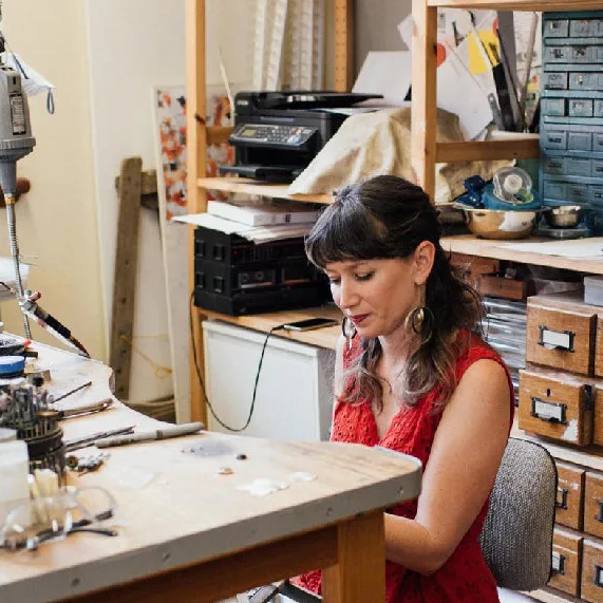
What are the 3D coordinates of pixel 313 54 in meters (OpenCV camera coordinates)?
(0.04, -0.81, 4.08)

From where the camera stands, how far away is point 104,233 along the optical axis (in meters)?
3.97

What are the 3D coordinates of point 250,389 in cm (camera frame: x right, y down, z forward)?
(-15, 25, 357)

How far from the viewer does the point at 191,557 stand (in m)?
1.19

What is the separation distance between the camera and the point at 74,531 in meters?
1.21

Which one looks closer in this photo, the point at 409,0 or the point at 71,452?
the point at 71,452

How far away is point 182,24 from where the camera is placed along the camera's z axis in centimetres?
409

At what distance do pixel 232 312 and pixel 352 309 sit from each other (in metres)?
1.70

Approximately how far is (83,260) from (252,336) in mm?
780

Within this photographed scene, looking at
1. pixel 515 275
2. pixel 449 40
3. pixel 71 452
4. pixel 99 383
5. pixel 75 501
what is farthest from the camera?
pixel 449 40

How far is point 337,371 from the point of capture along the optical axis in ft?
6.87

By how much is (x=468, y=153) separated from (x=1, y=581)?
2.06 m

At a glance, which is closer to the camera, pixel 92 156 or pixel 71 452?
pixel 71 452

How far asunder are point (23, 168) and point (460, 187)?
58.7 inches

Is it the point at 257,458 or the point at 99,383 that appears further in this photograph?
the point at 99,383

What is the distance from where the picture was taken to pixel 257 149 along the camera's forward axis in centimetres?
360

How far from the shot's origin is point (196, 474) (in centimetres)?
139

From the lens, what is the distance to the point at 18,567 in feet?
3.70

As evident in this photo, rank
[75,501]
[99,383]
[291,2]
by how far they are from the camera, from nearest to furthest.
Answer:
1. [75,501]
2. [99,383]
3. [291,2]

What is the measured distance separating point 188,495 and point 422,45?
175 cm

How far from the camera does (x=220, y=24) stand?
4.15 m

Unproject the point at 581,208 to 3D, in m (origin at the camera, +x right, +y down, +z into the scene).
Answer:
(0.64, -0.21, 2.83)

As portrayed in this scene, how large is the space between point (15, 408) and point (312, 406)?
1.96 metres
